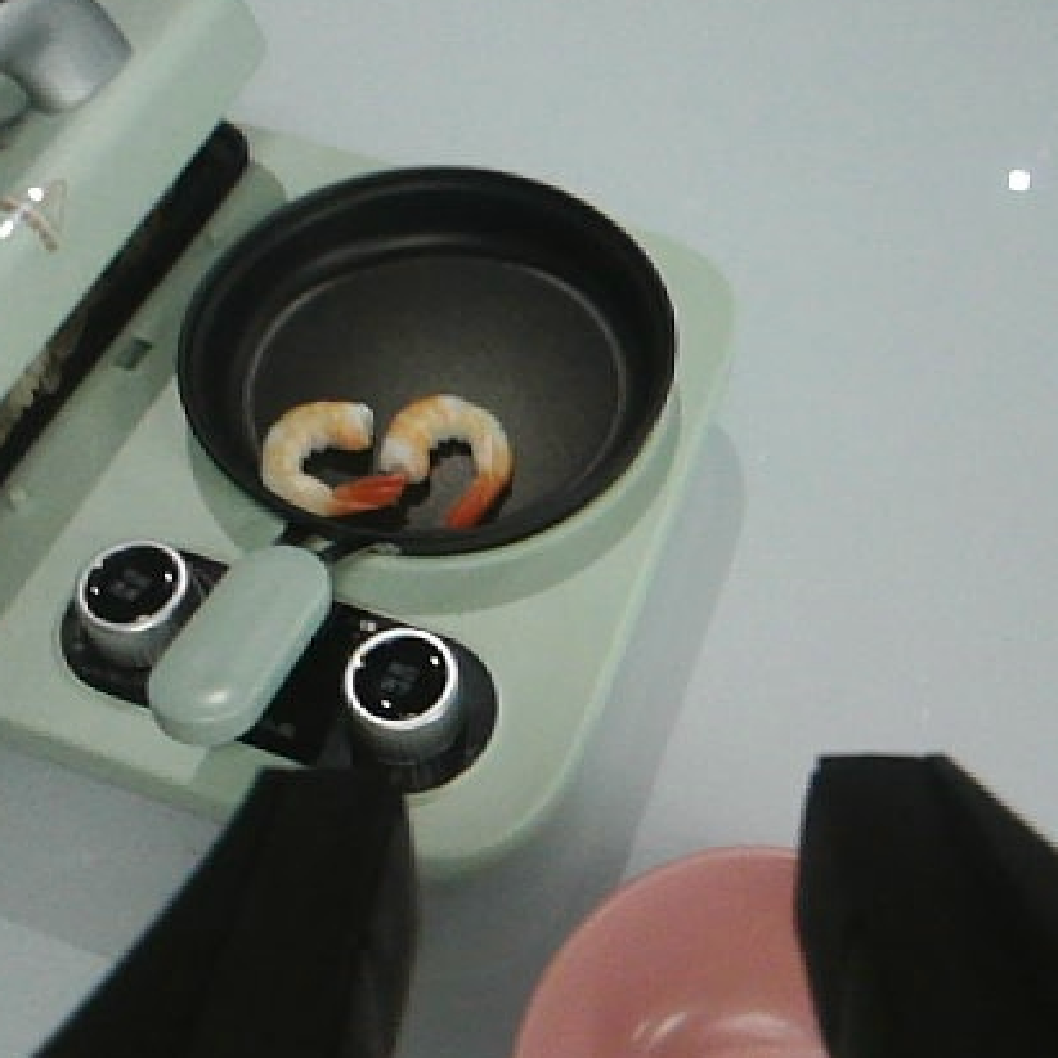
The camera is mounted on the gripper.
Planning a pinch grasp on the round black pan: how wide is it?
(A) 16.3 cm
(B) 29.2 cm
A
